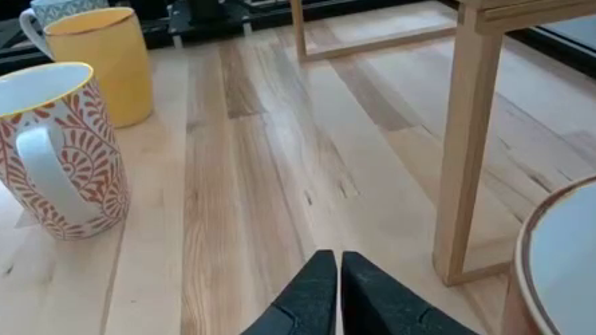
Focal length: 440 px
What is the distance that the fingertips are from the mug at (34, 121)?
Answer: Roughly 23.6 centimetres
